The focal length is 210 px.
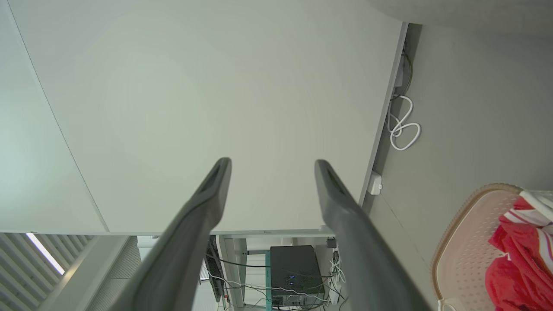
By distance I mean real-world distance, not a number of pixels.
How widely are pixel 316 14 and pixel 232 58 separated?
0.905 ft

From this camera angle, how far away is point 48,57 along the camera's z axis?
597mm

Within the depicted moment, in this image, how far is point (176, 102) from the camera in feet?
2.29

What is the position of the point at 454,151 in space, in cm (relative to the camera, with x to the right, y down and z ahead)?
(48.4, -1.0, 54.9)

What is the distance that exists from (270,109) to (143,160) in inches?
20.35

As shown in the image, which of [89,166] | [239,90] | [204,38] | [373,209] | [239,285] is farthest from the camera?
[239,285]

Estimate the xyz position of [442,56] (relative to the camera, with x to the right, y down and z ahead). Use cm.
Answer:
(47.4, -27.8, 57.4)

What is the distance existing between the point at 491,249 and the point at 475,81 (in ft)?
1.24

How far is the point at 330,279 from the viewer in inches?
64.98

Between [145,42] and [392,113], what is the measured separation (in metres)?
0.88

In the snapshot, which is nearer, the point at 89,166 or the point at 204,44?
the point at 204,44

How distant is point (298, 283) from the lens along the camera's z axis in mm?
1943

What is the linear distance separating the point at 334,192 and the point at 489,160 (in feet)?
1.95

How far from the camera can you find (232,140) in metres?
0.78

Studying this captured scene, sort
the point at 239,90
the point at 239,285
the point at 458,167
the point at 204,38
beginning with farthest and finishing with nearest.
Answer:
the point at 239,285
the point at 239,90
the point at 204,38
the point at 458,167

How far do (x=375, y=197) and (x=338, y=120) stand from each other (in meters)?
0.46

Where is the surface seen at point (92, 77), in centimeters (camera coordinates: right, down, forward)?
(-56.5, -24.4, 63.8)

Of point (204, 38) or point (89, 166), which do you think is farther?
point (89, 166)

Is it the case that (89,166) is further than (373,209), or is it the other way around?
(373,209)

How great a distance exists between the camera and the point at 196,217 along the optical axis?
0.238ft

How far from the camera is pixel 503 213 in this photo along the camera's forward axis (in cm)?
34.5

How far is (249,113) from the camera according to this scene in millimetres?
731

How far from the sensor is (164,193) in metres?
0.88
